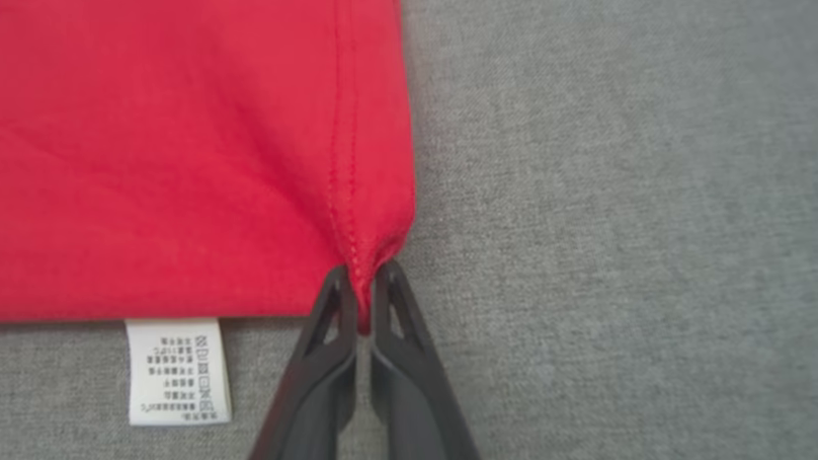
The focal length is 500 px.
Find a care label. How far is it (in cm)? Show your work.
Location: (177, 371)
Opposite edges: (177, 321), (180, 425)
Size in the image = √((180 - 177)² + (425 - 321)²) = 104 px
Physical size ≈ 2.3 cm
Depth = focal length · physical size / size in the image = 500 · 2.3 / 104 = 11.1 cm
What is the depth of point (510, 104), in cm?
12.7
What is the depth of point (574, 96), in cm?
12.5
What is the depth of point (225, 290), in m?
0.12
